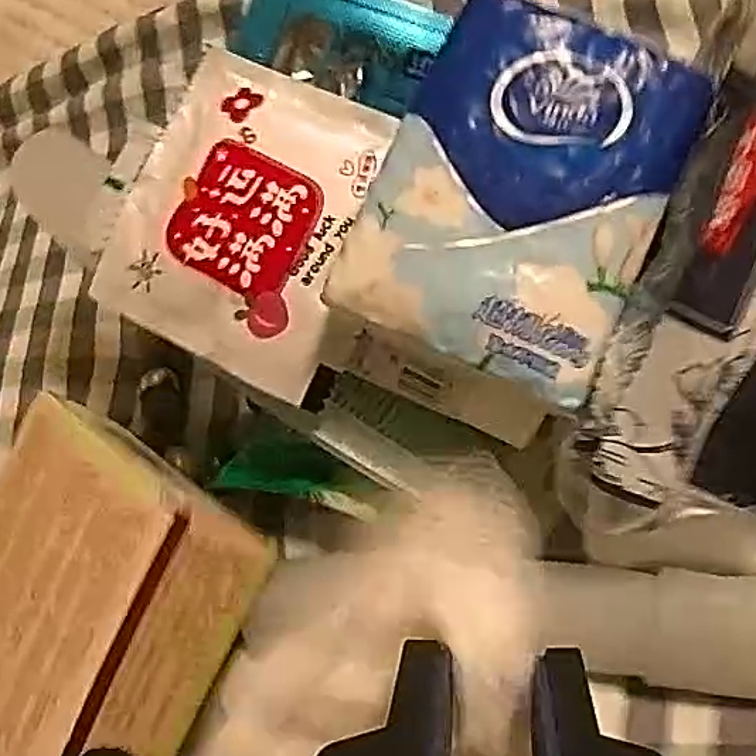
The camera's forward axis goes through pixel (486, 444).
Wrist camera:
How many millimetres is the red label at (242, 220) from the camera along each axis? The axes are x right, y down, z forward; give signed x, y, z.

(-50, -46, 171)

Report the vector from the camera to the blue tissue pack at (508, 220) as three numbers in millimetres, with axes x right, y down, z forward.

(4, -40, 153)

